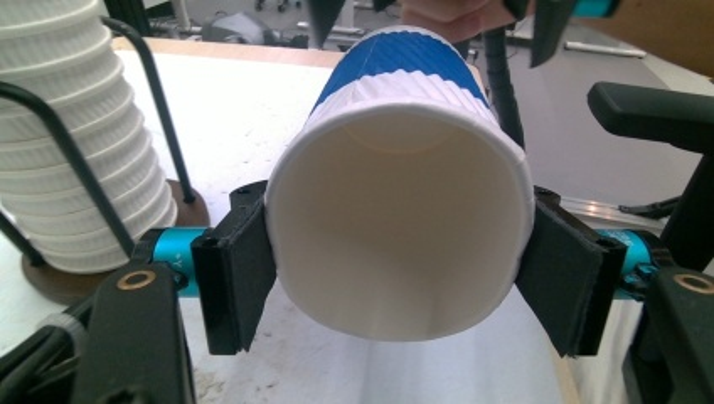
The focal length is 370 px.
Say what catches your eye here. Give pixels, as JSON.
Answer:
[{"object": "cup", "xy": [396, 244]}]

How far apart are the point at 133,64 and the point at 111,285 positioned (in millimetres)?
510

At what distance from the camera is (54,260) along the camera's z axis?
8.08 inches

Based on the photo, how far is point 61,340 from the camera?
0.197 feet

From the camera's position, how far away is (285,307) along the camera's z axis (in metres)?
0.212

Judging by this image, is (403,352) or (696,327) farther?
(403,352)

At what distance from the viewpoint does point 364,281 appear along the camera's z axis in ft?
0.294

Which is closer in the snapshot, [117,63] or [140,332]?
[140,332]

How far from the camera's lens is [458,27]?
0.202m

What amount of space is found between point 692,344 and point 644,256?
0.077 ft

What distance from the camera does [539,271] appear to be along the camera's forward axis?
7.6 cm

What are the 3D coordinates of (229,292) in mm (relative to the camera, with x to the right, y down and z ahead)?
(-25, 17, 71)

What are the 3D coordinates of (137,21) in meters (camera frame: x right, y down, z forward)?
(-0.786, -0.646, 1.294)

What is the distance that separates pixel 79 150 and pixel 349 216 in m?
0.143

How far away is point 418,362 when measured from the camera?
0.191 metres

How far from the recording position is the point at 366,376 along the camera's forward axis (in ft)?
0.607

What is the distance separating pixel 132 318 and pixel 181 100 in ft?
1.319

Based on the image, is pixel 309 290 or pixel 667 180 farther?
pixel 667 180
